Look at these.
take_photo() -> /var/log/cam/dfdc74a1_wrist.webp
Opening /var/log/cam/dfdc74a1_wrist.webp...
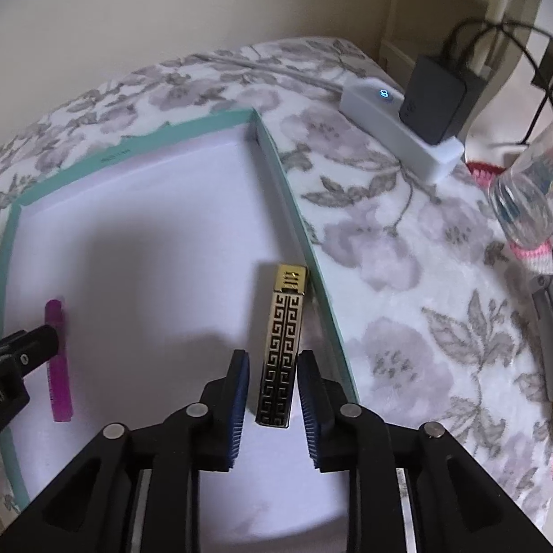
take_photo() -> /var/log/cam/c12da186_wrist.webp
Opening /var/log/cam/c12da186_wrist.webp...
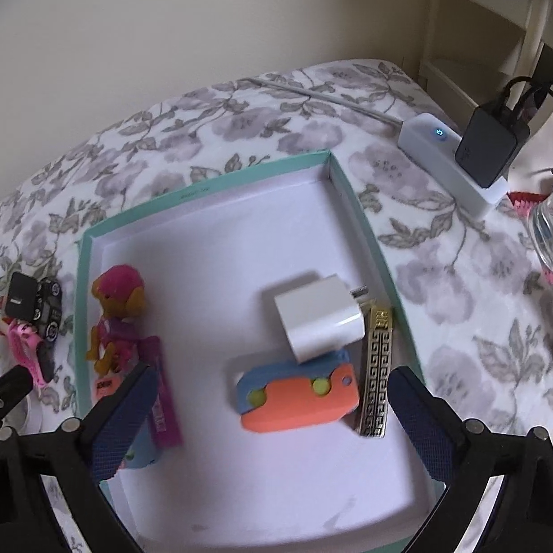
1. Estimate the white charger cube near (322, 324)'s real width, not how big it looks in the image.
1.7 in
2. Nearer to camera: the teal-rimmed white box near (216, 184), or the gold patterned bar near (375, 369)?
The gold patterned bar
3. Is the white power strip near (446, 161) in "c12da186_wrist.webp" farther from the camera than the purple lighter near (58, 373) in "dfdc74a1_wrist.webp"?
Yep
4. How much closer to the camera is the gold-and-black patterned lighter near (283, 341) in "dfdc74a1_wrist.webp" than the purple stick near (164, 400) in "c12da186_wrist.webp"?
1.6 in
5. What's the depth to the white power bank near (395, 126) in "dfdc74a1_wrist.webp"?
6.9 in
